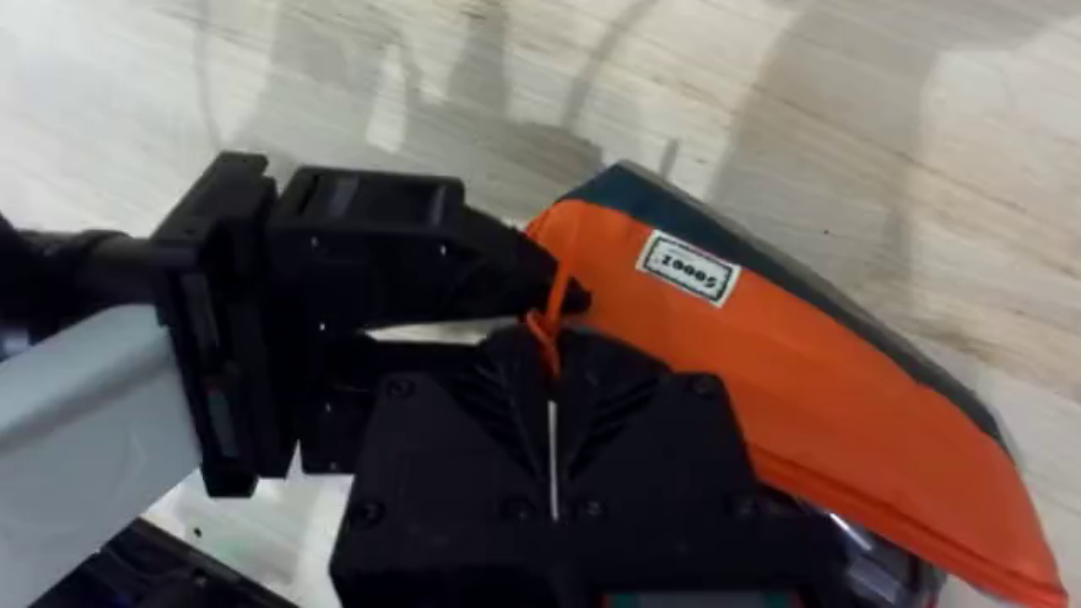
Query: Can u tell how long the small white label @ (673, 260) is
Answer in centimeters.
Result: I'd say 3.7 cm.
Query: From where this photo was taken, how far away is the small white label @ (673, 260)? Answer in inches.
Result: About 9.5 in from the camera.
